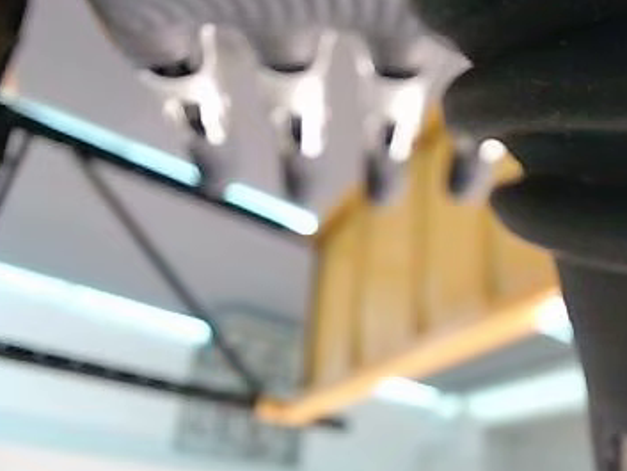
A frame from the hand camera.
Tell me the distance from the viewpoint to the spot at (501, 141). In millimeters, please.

Approximately 74 mm

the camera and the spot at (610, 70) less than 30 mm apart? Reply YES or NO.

NO

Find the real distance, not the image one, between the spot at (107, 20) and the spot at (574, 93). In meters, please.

Approximately 0.097 m

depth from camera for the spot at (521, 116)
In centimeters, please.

Approximately 6.2 cm

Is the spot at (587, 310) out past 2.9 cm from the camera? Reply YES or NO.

YES

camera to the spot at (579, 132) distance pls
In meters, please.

Approximately 0.057 m

